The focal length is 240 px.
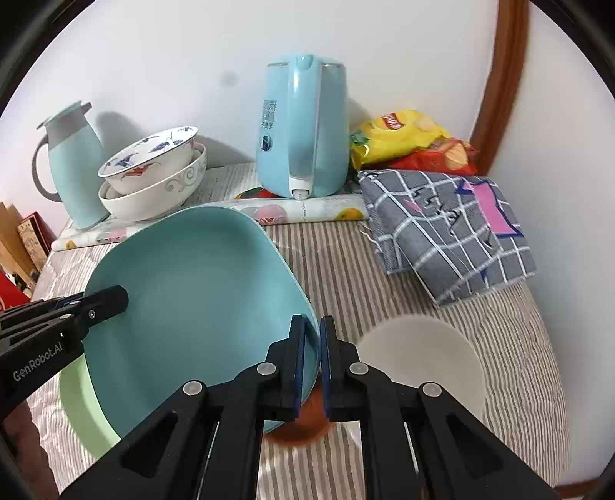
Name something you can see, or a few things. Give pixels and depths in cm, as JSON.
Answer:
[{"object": "white plate", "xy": [423, 353], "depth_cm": 17.7}, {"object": "blue kettle", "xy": [303, 127], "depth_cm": 20.9}, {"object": "brown dish", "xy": [303, 427], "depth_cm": 15.6}, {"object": "teal plate", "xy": [191, 300], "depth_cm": 14.8}, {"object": "folded grey checked cloth", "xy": [446, 227], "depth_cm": 27.2}]

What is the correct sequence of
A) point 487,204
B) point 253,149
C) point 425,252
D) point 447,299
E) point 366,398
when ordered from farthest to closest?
point 253,149 → point 487,204 → point 447,299 → point 425,252 → point 366,398

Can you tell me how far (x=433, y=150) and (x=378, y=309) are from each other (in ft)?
0.897

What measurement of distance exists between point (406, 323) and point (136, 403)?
0.210m

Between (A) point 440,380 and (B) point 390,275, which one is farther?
(B) point 390,275

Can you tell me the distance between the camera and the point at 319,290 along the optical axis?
25.6 centimetres

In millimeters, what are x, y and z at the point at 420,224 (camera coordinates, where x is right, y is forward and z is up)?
(118, 238, 42)

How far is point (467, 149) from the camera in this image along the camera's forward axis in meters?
0.303

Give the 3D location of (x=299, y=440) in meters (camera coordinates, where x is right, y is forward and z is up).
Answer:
(-0.010, 0.142, -0.134)

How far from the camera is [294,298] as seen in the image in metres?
0.126

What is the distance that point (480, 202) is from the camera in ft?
0.911

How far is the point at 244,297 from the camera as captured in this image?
0.150 metres

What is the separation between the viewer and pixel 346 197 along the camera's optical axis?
309mm

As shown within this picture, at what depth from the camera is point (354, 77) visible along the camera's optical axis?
1.075 feet

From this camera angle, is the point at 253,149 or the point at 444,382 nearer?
the point at 444,382

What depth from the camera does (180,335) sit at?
14.2 cm

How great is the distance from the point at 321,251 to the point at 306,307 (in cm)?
17.7

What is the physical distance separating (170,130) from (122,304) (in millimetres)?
371
